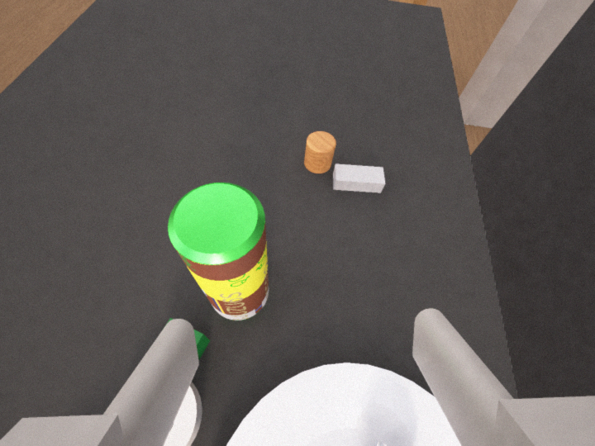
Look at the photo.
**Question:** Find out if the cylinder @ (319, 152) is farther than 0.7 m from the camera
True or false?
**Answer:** False

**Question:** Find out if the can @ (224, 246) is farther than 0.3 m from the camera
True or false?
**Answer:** False

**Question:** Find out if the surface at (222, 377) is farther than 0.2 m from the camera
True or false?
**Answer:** True

